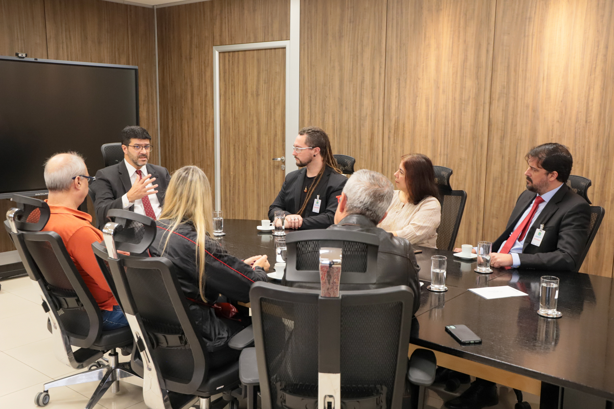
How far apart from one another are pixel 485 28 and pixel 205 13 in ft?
11.7

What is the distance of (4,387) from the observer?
10.1ft

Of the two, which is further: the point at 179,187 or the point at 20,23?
the point at 20,23

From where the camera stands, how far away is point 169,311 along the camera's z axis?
1.96 meters

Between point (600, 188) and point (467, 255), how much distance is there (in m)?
2.12

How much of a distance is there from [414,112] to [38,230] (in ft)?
12.5

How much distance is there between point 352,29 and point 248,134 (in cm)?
186

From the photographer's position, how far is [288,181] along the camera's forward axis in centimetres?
418

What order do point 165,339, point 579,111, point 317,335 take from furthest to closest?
1. point 579,111
2. point 165,339
3. point 317,335

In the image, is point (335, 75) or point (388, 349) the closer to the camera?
point (388, 349)

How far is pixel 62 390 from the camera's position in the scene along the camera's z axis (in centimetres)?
305

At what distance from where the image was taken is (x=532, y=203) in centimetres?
318

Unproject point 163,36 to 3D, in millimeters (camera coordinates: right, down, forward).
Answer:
(-1928, -2263, 7008)

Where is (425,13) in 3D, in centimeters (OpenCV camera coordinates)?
(115, -184, 502)

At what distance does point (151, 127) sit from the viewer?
7.20m

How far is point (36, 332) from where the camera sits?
154 inches

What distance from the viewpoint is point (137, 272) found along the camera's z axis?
1.92m

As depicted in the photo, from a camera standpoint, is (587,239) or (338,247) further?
(587,239)

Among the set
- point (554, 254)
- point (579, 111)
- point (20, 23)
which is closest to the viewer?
point (554, 254)

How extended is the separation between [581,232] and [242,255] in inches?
72.1

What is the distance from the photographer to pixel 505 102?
4.71m

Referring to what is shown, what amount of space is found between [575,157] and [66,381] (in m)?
4.15

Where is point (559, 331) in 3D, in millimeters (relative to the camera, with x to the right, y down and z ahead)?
(918, 463, 1895)
